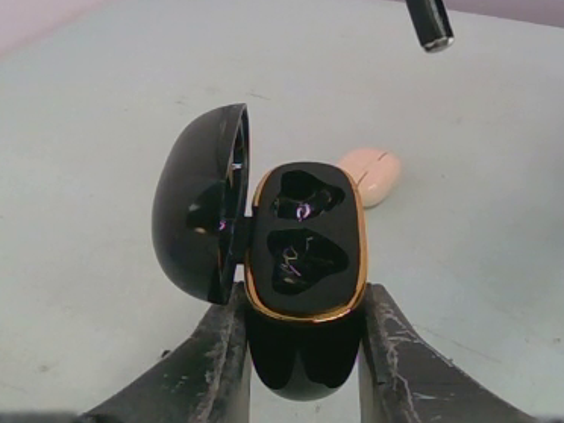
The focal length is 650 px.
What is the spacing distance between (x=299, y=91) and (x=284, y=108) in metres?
0.031

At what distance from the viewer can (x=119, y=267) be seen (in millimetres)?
443

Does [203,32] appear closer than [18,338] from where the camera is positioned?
No

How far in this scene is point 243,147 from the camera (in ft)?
0.427

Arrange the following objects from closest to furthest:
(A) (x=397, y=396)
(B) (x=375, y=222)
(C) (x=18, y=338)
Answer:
(A) (x=397, y=396)
(C) (x=18, y=338)
(B) (x=375, y=222)

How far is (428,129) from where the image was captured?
0.534m

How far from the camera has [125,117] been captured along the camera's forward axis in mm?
602

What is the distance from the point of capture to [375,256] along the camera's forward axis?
1.389 ft

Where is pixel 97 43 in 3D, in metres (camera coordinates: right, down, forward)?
(-0.202, -0.186, 0.736)

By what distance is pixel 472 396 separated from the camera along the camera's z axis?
0.084 m

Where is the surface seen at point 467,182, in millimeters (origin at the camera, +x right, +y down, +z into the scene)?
(137, -21, 473)

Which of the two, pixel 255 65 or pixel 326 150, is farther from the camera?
pixel 255 65

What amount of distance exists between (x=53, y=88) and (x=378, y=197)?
14.72 inches

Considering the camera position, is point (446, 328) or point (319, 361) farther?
point (446, 328)

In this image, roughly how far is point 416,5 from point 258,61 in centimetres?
56.1

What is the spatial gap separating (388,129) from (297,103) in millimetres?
93

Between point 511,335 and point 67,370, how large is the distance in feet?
0.834

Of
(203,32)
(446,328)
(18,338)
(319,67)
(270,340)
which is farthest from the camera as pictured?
(203,32)

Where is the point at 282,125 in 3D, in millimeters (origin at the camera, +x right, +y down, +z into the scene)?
(2, -74, 560)

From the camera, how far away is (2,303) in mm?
431

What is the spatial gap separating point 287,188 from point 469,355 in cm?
25.6

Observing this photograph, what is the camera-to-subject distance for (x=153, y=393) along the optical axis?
87 millimetres

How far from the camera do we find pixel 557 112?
533 mm
